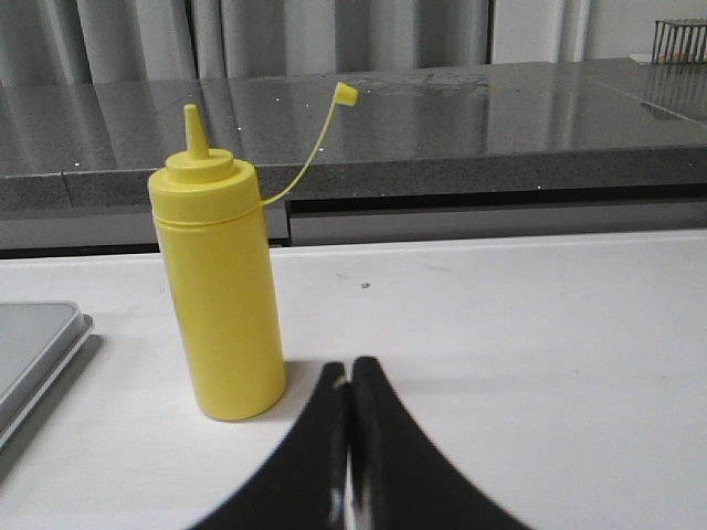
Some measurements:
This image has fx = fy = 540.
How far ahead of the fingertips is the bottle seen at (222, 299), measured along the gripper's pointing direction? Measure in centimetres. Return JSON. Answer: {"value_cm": 19.2}
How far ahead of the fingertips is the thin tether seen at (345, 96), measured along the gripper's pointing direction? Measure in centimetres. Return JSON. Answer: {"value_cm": 20.3}
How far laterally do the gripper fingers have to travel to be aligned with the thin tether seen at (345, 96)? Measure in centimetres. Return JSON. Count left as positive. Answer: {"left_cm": 0.7}
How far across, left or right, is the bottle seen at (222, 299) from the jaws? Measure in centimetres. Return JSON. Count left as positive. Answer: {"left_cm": 7.9}
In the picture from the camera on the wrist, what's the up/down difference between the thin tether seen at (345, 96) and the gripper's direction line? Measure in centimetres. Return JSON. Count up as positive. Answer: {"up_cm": 4.7}
